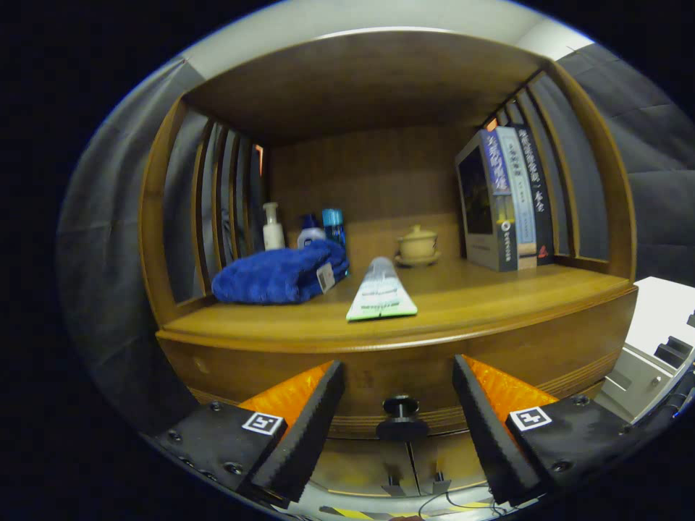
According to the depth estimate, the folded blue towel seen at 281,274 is 28.3 centimetres from the camera.
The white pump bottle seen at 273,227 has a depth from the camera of 50.2 centimetres.
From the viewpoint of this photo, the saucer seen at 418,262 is 41.9 centimetres away.
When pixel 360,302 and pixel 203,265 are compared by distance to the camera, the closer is pixel 360,302.
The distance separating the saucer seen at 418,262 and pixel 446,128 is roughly 38.7 centimetres.
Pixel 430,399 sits 13.7 centimetres from the camera.
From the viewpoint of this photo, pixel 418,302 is 21.9 centimetres away.
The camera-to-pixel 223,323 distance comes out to 22.6 centimetres.
